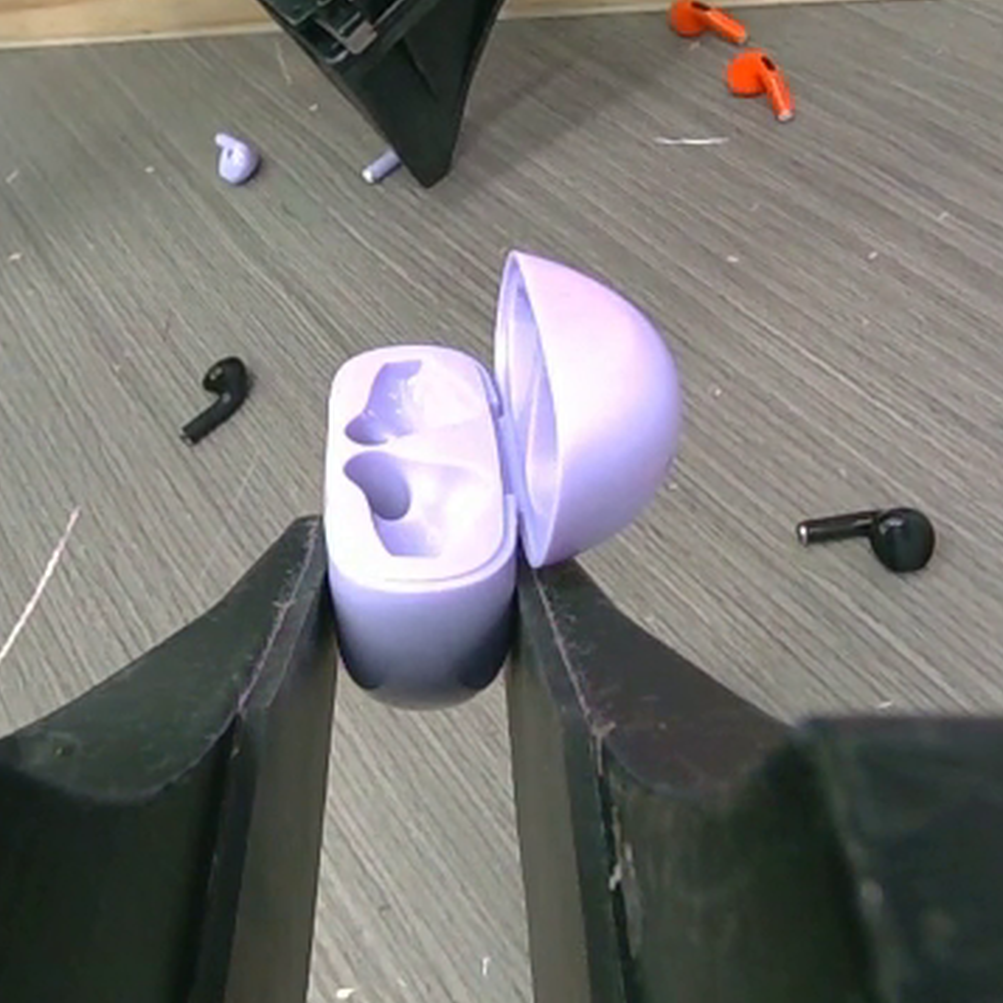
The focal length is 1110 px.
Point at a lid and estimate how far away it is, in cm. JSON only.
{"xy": [585, 375], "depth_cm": 11.1}
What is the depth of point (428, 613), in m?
0.111
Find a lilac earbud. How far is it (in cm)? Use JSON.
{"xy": [237, 164], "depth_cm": 43.4}
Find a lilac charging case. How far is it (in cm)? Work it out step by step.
Position in the image: (462, 464)
Edges: (335, 615), (619, 296)
Size in pixels = √((619 - 335)² + (615 - 296)²) = 427 px
Real size ≈ 4.6 cm
Distance from the camera = focal length × real size / size in pixels = 1110 × 4.6 / 427 = 12.0 cm
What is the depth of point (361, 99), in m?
0.358
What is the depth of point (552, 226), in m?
0.383
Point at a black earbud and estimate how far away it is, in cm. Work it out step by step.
Position in the image: (897, 535)
Edges: (799, 540), (934, 540)
Size in pixels = 934 - 799 = 135 px
Real size ≈ 3.2 cm
Distance from the camera = focal length × real size / size in pixels = 1110 × 3.2 / 135 = 26.3 cm
